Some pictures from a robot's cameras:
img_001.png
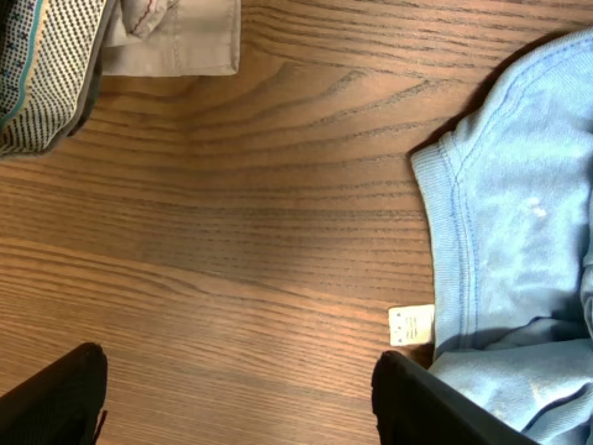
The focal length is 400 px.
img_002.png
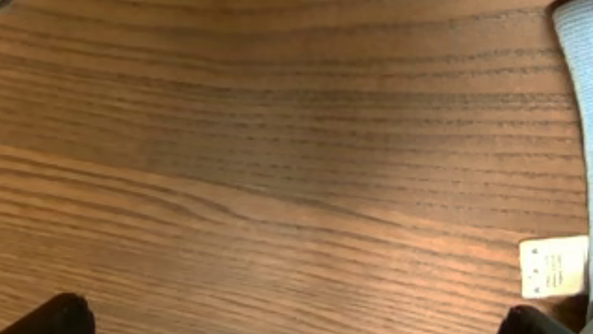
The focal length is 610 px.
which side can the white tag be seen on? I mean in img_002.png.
Right.
